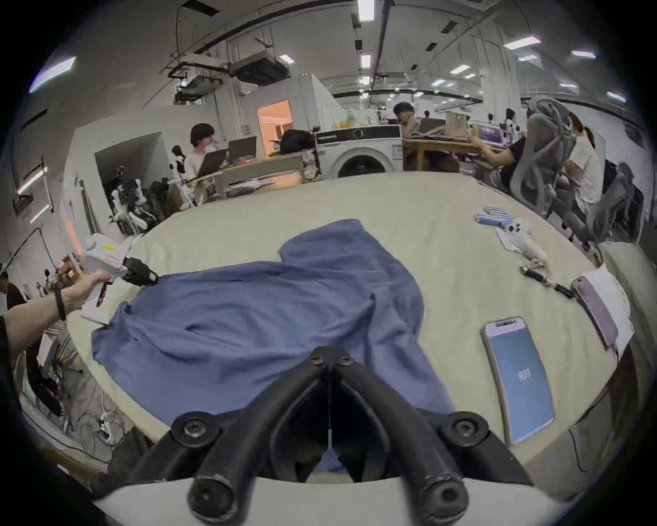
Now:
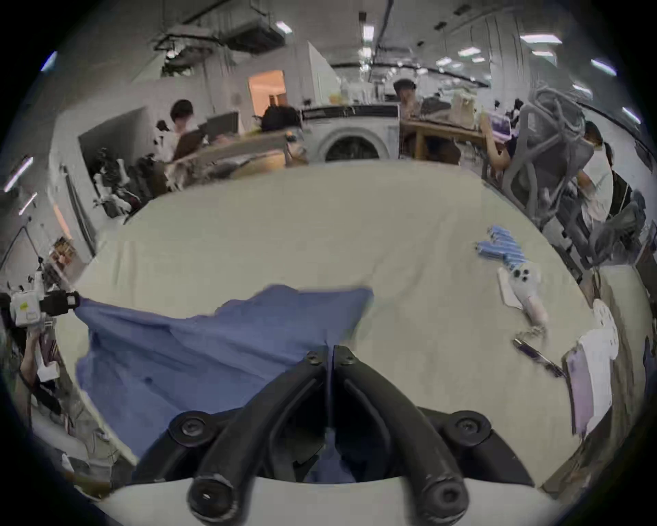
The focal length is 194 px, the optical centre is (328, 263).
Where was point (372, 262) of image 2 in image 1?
[393, 235]
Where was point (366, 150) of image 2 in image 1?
[373, 168]
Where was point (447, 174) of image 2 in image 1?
[449, 178]
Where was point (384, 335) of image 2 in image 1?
[414, 277]
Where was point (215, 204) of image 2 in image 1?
[239, 212]
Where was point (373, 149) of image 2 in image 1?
[379, 166]
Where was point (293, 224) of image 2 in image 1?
[319, 217]
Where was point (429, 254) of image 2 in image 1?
[440, 228]
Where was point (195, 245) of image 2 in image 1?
[225, 238]
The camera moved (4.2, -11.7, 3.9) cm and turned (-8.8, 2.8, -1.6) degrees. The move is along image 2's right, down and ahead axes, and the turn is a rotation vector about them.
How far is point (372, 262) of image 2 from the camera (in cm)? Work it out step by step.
Match in image 1: (393, 235)
Lens distortion: small
Without the rotation = (393, 235) rotated by (8.8, -2.8, 1.6) degrees = (386, 206)
Parallax in y = 206 − 262 = -56 px
Pixels from centre = 206 − 263 = -57 px
Depth = (focal length × move down − pixels from centre × move ahead) ÷ parallax = (194 × (-11.7) − (-57) × 3.9) ÷ (-56) = (-2269.8 − (-222.3)) ÷ (-56) = -2047.5 ÷ (-56) = 36.6 cm
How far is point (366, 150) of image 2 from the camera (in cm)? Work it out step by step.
Match in image 1: (373, 168)
Lens distortion: too large to triangulate
Estimated depth ≈ 107.5 cm
